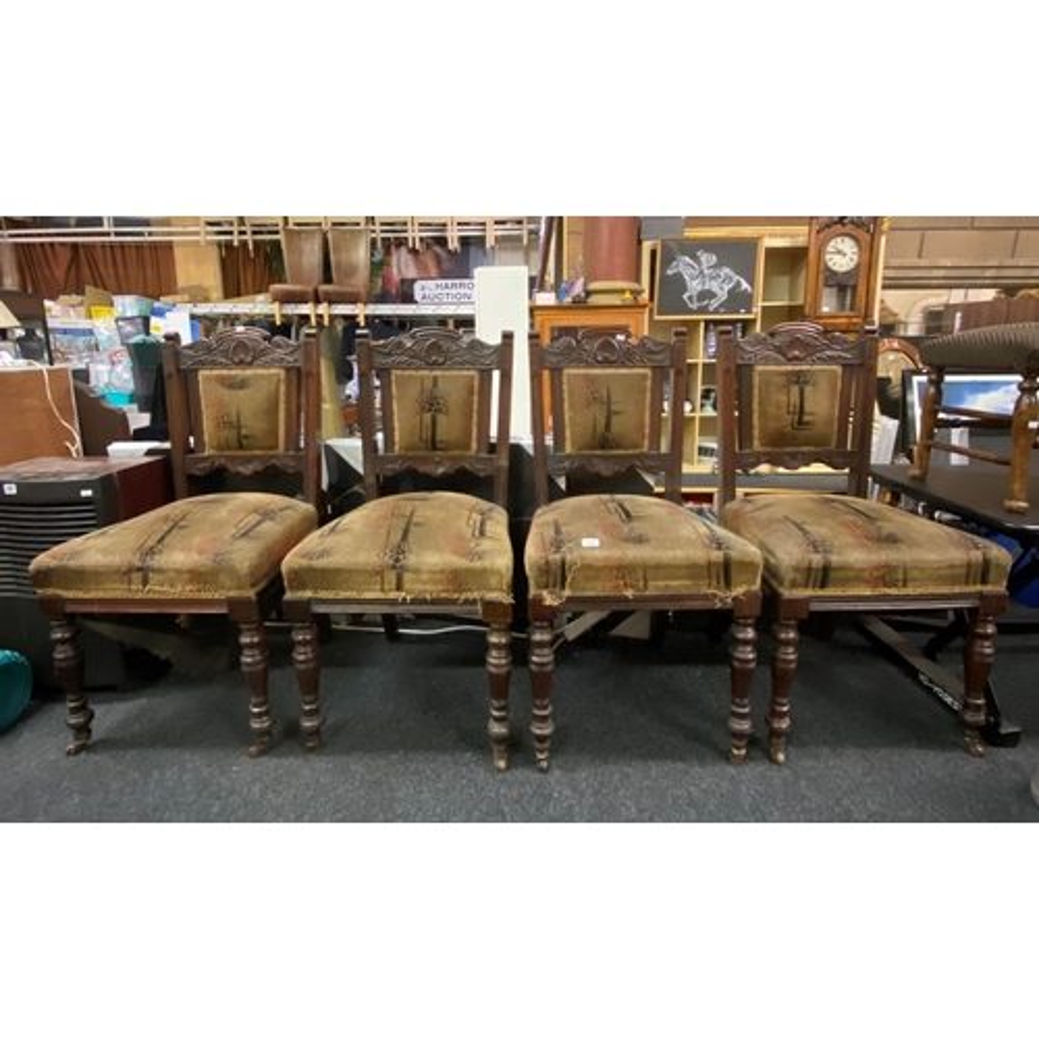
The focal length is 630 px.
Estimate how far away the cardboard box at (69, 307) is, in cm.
364.5
